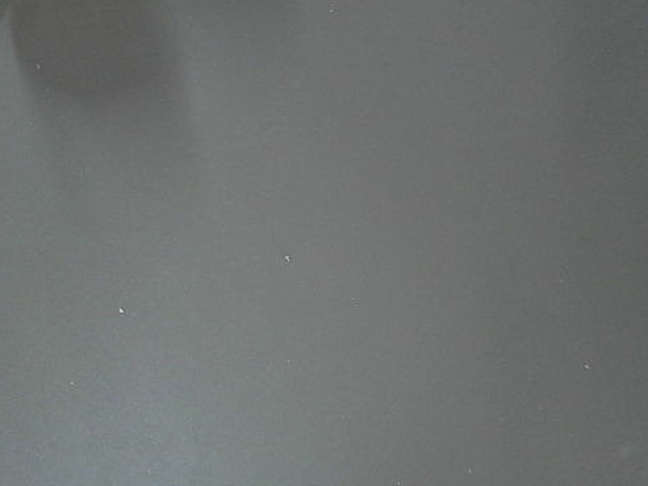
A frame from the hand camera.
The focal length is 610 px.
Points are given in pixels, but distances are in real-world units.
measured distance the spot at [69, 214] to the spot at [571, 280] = 301 mm
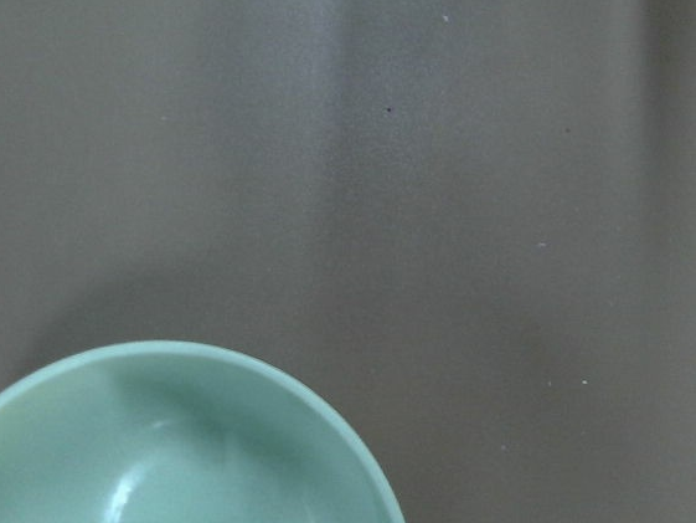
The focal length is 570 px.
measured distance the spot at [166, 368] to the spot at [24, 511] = 68 mm
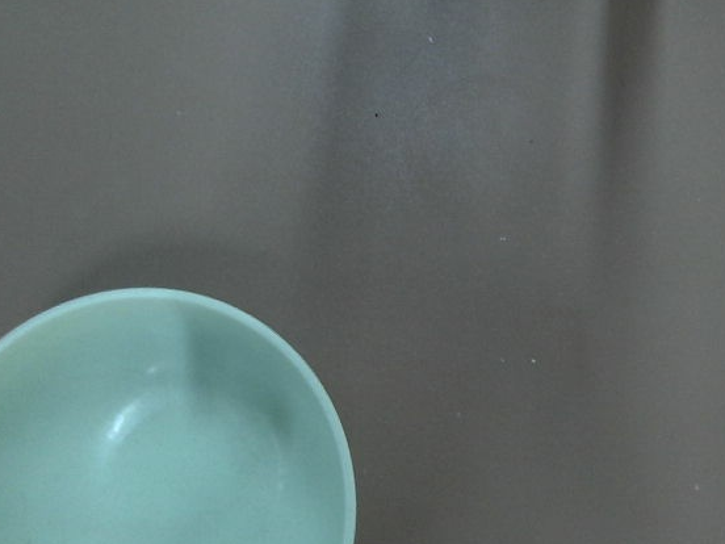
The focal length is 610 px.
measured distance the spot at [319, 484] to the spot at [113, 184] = 151 mm
